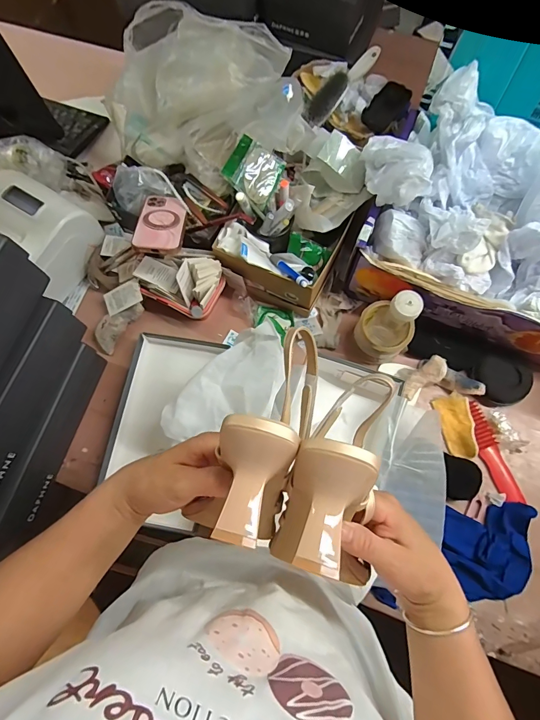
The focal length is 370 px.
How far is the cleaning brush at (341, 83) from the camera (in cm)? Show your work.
Edges: (376, 45), (308, 124)
Actual span across the line of sight: about 18.7 cm
Span in the image = sqrt((376 - 308)^2 + (124 - 45)^2) = 104 px
Depth = focal length * actual span / span in the image = 370 * 18.7 / 104 = 66.5 cm
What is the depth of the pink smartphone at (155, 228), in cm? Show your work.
Edges: (158, 196), (158, 253)
Actual span across the line of sight: about 9.4 cm
Span in the image = 253 - 196 = 57 px
Depth = focal length * actual span / span in the image = 370 * 9.4 / 57 = 61.0 cm
